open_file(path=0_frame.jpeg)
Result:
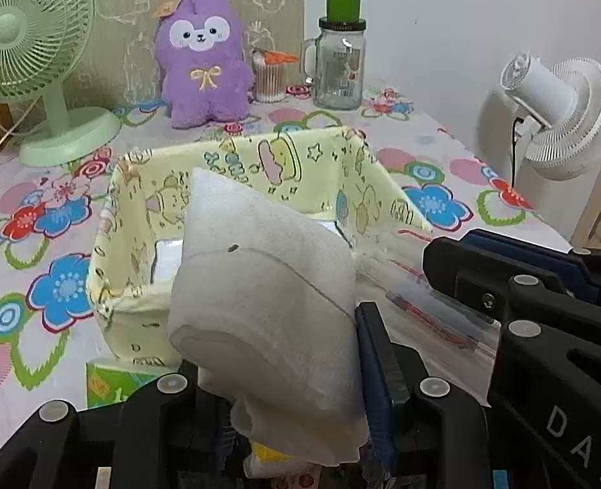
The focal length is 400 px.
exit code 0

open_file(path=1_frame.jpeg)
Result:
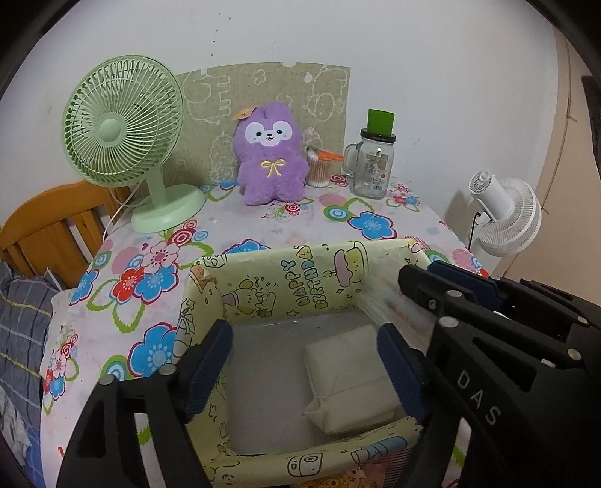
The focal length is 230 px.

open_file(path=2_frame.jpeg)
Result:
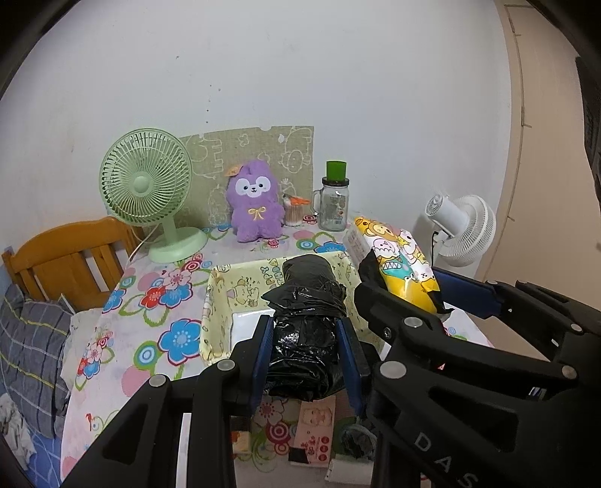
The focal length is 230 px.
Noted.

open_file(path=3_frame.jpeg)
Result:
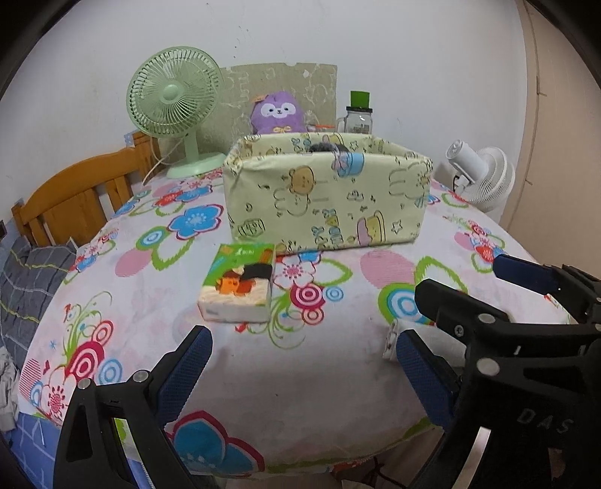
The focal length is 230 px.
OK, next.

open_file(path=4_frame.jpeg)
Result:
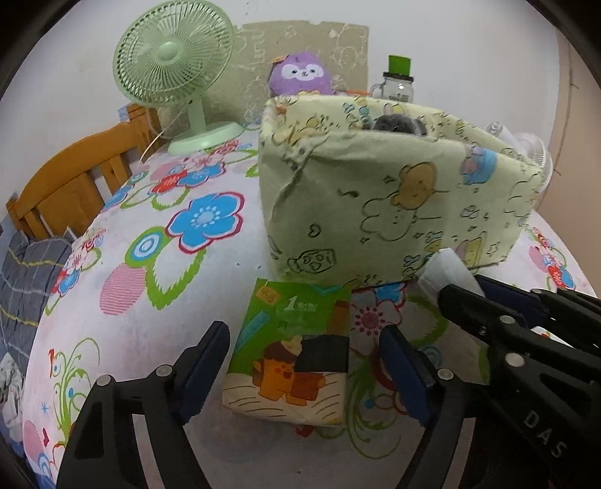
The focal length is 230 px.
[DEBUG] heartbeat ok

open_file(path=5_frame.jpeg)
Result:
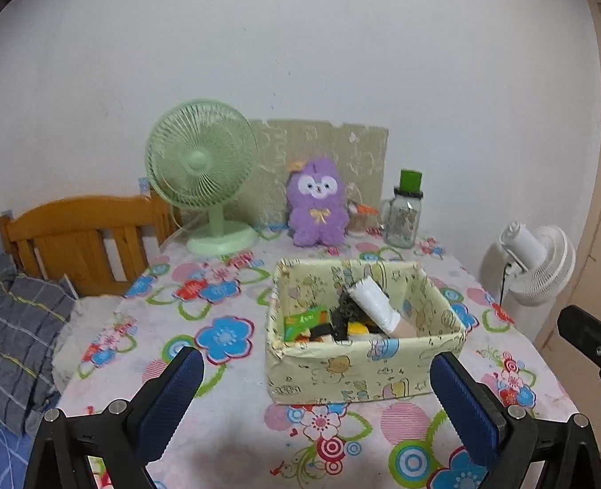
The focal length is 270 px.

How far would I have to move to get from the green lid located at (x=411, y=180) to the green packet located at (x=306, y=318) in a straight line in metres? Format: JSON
{"result_m": 0.445}
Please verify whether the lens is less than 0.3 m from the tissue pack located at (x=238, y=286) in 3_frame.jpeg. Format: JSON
{"result": true}
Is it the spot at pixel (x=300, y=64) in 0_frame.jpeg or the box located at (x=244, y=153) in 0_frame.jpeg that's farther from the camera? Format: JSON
{"result": "spot at pixel (x=300, y=64) in 0_frame.jpeg"}
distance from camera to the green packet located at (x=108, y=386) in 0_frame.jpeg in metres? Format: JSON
{"result_m": 0.190}
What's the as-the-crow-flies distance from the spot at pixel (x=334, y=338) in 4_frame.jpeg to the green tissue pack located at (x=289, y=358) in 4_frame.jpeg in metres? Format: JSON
{"result_m": 0.022}
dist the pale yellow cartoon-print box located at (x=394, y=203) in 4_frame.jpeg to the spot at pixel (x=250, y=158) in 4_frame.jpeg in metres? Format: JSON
{"result_m": 0.286}
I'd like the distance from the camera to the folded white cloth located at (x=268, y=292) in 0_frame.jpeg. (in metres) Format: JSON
{"result_m": 0.089}
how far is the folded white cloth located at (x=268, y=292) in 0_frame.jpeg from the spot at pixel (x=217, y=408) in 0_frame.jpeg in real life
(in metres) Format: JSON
{"result_m": 0.029}
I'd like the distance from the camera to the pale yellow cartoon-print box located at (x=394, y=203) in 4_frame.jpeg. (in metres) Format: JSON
{"result_m": 0.092}
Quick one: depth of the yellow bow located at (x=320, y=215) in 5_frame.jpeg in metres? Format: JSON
{"result_m": 0.609}
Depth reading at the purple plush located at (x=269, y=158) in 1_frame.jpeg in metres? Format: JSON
{"result_m": 0.388}
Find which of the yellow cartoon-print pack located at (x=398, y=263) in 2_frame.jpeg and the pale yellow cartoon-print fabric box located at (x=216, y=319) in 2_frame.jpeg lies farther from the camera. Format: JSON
{"result": "pale yellow cartoon-print fabric box"}
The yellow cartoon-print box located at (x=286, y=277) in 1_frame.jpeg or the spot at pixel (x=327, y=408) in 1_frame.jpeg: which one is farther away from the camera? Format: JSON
{"result": "yellow cartoon-print box located at (x=286, y=277) in 1_frame.jpeg"}
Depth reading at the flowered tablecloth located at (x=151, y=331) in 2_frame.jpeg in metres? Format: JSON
{"result_m": 0.323}
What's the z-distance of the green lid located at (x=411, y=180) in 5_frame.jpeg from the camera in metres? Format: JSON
{"result_m": 0.580}
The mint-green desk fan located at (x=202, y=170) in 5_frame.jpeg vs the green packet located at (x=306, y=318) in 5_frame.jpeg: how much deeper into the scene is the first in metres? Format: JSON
{"result_m": 0.169}
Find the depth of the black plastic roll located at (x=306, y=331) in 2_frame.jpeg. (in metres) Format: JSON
{"result_m": 0.113}
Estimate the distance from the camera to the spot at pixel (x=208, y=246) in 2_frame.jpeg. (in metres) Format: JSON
{"result_m": 0.564}
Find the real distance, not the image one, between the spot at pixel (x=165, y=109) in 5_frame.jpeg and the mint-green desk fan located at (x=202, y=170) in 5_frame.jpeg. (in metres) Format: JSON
{"result_m": 0.330}
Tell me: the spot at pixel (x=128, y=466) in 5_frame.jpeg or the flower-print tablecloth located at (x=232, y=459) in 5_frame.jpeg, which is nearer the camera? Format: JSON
{"result": "spot at pixel (x=128, y=466) in 5_frame.jpeg"}
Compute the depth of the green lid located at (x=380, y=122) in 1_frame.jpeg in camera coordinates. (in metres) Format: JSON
{"result_m": 0.361}
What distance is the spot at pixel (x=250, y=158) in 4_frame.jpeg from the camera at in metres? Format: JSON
{"result_m": 0.317}
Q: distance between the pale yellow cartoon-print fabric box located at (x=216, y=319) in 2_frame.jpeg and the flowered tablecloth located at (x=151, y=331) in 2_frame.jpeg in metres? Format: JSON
{"result_m": 0.182}
